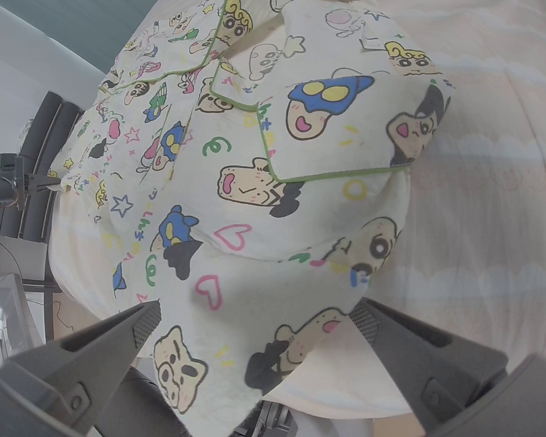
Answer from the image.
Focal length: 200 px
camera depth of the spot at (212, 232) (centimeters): 12.4
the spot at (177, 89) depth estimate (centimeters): 18.1
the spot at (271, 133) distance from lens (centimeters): 12.4
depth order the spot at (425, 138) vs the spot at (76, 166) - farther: spot at (76, 166)
